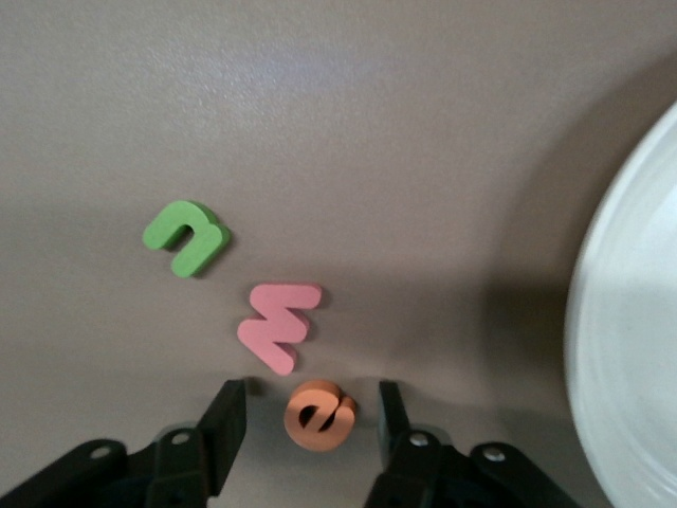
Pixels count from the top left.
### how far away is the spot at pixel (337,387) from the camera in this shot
6.2 inches

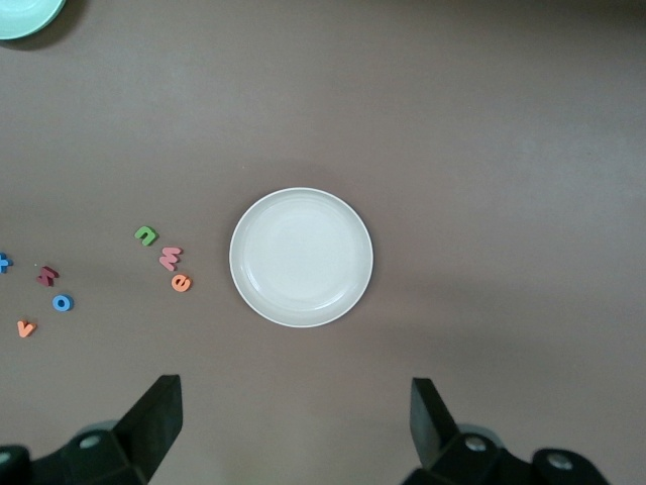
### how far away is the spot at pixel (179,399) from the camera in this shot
6.0 inches

